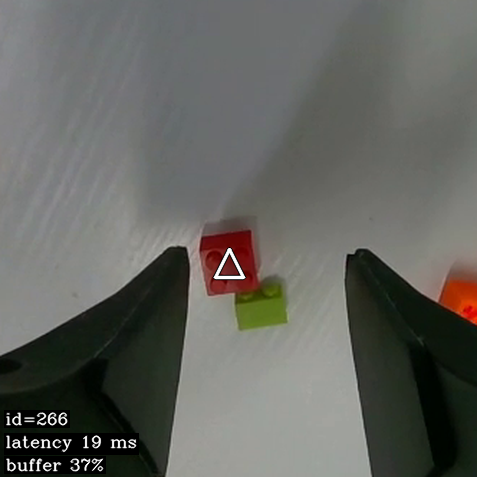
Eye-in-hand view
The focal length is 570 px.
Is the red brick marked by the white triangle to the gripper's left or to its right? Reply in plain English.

left

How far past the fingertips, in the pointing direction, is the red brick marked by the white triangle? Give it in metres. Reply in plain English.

Roughly 0.013 metres.

